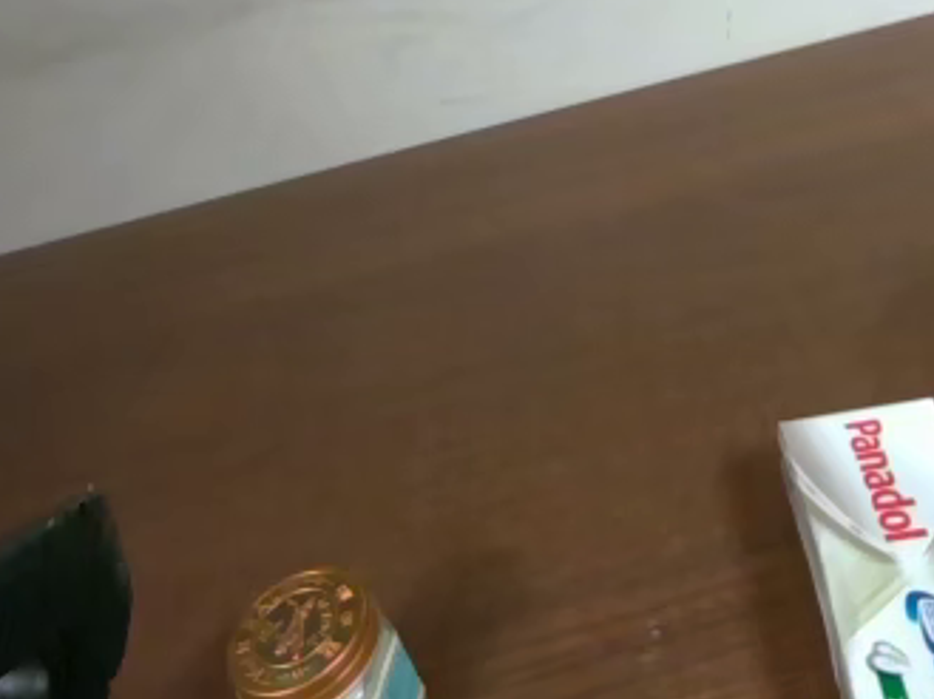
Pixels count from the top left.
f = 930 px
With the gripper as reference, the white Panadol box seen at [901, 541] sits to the right.
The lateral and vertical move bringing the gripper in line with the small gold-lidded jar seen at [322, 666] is 64 mm left and 131 mm down.
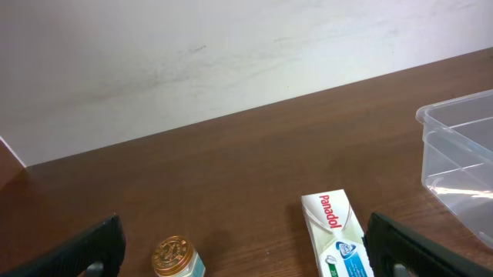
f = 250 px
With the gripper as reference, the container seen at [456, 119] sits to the right.
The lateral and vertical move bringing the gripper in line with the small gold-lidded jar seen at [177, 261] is 64 mm left and 131 mm down.
